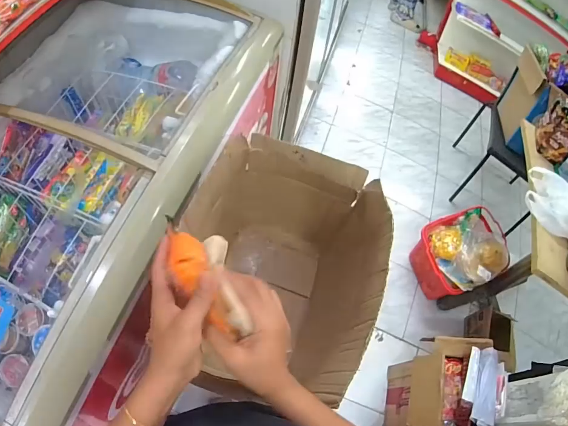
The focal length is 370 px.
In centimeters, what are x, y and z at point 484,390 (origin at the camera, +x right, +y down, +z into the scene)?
(64.3, 47.6, 91.6)

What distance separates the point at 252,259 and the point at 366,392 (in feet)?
2.457

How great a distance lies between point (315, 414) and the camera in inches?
14.00

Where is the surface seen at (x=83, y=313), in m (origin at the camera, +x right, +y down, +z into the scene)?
(-0.289, 0.143, 0.469)

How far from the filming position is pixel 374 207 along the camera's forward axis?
669 millimetres

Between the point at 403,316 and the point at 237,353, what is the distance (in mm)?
1272

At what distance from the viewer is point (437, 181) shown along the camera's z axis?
1798mm

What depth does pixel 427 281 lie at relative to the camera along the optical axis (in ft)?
4.599

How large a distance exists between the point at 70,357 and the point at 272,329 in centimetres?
31.9

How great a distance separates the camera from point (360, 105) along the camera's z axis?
78.94 inches

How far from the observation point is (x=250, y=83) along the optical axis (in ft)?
2.915

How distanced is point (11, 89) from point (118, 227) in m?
0.589

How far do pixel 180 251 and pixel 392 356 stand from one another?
1277 millimetres

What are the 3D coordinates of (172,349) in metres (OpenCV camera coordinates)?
(-0.096, 0.120, 0.300)

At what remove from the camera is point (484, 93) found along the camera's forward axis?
7.365 feet

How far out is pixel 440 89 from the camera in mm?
2269

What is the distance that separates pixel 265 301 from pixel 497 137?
1.613 meters

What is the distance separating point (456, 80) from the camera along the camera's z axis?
226.0 cm
